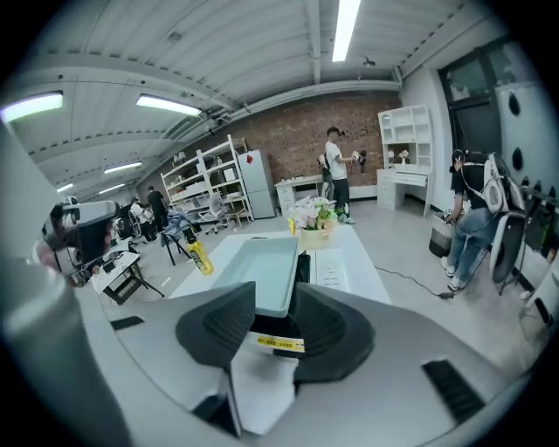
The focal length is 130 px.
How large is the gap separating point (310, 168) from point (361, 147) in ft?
4.17

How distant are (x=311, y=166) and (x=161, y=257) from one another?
4.11 meters

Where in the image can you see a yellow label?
[275, 343]

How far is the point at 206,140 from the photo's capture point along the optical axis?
3259mm

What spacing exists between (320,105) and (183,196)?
4.50 m

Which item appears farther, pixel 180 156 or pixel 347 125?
pixel 180 156

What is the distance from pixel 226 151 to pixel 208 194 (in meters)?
1.25

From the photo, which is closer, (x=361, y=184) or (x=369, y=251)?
(x=369, y=251)

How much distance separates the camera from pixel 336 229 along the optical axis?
59.1cm

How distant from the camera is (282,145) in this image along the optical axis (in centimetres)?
289.1

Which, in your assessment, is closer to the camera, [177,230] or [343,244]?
[343,244]

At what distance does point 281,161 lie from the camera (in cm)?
306.0

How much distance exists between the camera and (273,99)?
2.15 meters

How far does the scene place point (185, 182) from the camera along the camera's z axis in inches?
137.25

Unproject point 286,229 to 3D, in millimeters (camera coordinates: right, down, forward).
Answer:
(179, 168, 2483)

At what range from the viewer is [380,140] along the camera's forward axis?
2231 millimetres

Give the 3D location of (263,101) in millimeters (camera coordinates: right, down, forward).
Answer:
(-293, -2482, 2218)

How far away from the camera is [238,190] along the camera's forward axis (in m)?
3.56
